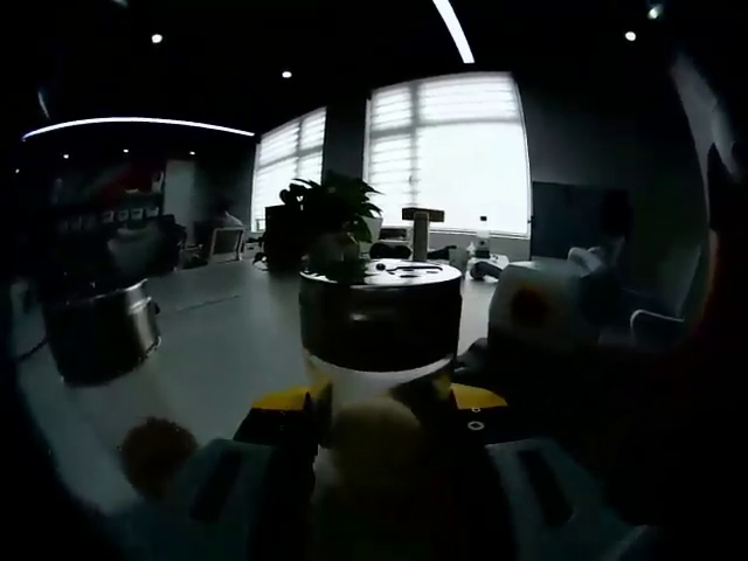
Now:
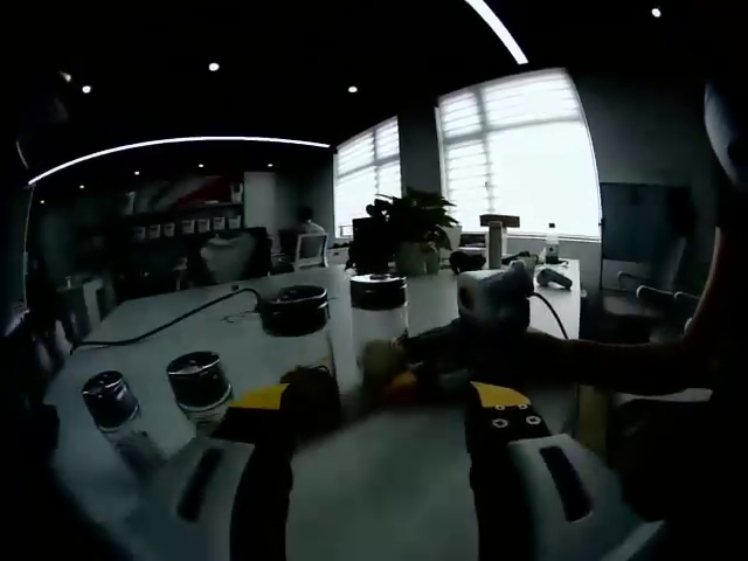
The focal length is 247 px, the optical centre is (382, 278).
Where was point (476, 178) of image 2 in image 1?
[400, 172]
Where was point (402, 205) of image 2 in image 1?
[319, 191]
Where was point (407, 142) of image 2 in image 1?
[333, 133]
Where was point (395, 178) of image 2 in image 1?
[316, 169]
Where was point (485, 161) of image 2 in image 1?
[412, 156]
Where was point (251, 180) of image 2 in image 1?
[173, 169]
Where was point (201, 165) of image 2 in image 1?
[126, 150]
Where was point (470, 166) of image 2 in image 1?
[395, 160]
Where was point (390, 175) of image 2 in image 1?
[311, 167]
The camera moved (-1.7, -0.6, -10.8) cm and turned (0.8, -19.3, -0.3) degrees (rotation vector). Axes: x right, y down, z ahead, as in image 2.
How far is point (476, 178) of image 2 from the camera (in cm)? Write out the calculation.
Same point in image 1: (400, 172)
Lens distortion: too large to triangulate
Estimated depth: about 236.5 cm
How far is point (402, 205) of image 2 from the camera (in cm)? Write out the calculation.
Same point in image 1: (319, 191)
Lens distortion: small
Corrected for the turn = (319, 191) rotated by (-0.8, 19.3, 0.3) degrees = (404, 197)
Shift in y = 197 - 205 = -8 px, too small to triangulate
Estimated depth: about 99.1 cm
